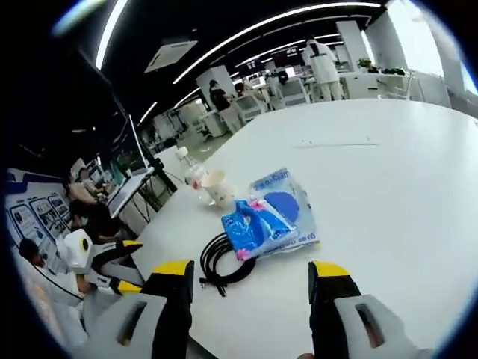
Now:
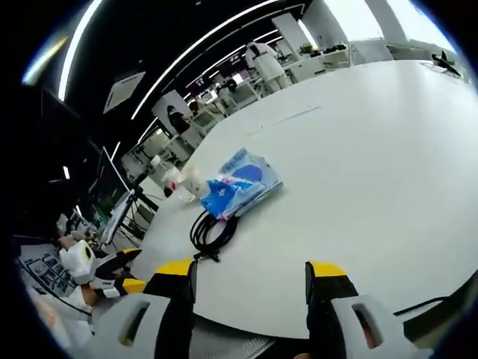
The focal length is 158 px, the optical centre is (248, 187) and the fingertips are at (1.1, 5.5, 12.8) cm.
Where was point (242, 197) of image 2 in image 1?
[271, 244]
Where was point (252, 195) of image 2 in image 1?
[281, 242]
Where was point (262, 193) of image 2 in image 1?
[293, 244]
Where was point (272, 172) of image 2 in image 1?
[311, 217]
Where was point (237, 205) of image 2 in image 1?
[261, 248]
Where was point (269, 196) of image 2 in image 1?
[300, 249]
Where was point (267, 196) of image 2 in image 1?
[297, 249]
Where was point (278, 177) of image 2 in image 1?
[316, 230]
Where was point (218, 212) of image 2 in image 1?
[238, 245]
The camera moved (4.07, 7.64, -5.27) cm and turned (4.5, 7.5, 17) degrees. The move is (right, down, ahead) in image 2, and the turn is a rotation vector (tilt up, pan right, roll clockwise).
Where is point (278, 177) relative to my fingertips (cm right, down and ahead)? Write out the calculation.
In image 1: (316, 230)
Lens distortion: small
With the camera's turn undone = (316, 230) rotated by (-4.5, -7.5, -17) degrees = (305, 223)
Parallax in y = 223 − 177 = 46 px
Pixels from centre = 223 − 187 = 36 px
Depth = (focal length × move down − pixels from centre × move ahead) / parallax = (158 × 7.64 − 36 × (-5.27)) / 46 = (1207.12 − (-189.72)) / 46 = 1396.84 / 46 = 30.4 cm
Right of the camera = (x − centre x) × depth / focal length = (278 − 248) × 30.4 / 158 = 5.8 cm
Down from the camera = (y − centre y) × depth / focal length = (177 − 187) × 30.4 / 158 = -1.9 cm
From the fingertips = (right, down, depth) − fingertips = (5.8, -1.9, 30.4) − (1.1, 5.5, 12.8) = (4.7, -7.4, 17.6) cm
Between the fingers? no
